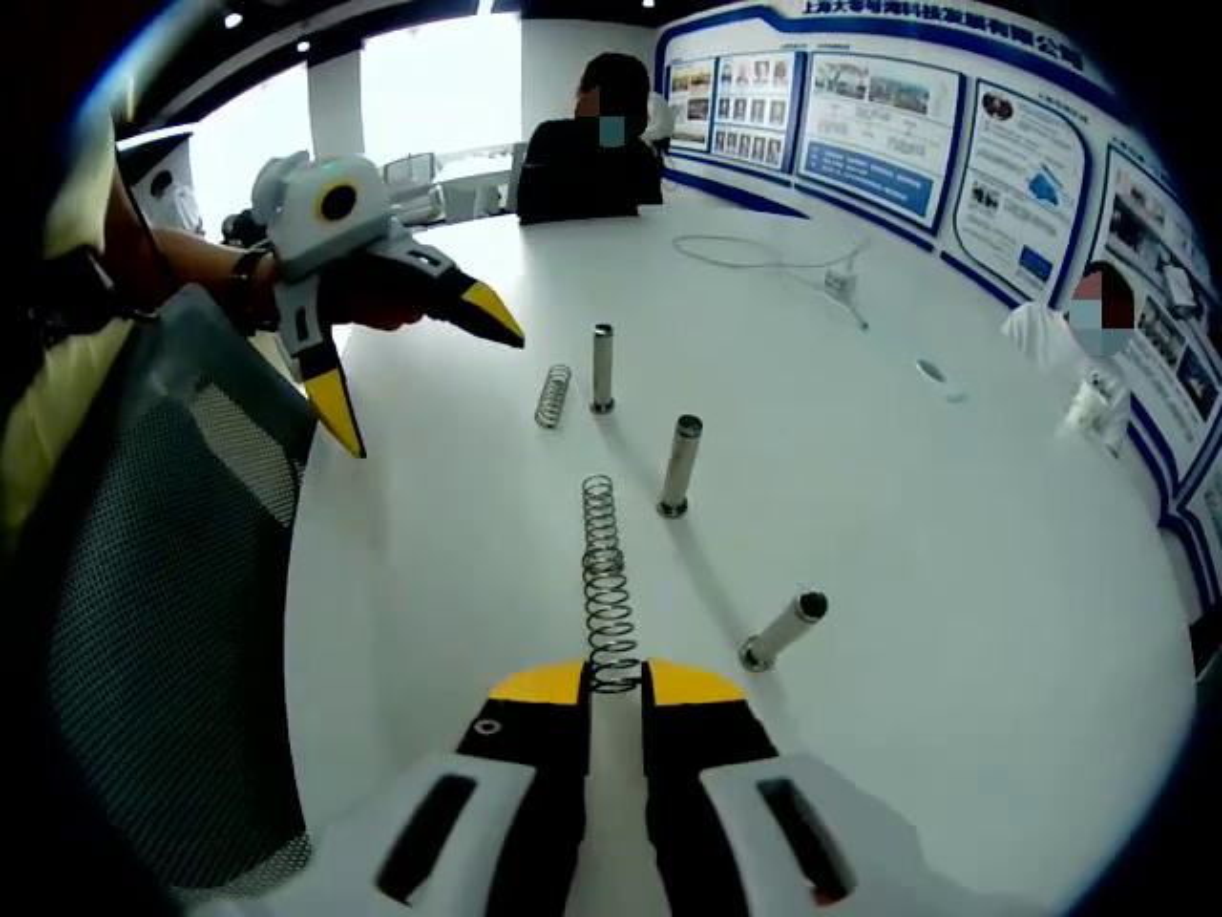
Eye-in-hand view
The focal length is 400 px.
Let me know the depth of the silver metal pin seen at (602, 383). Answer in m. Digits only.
0.243
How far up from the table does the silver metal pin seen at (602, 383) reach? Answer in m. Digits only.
0.058
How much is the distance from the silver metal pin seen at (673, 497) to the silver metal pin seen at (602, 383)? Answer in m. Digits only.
0.089
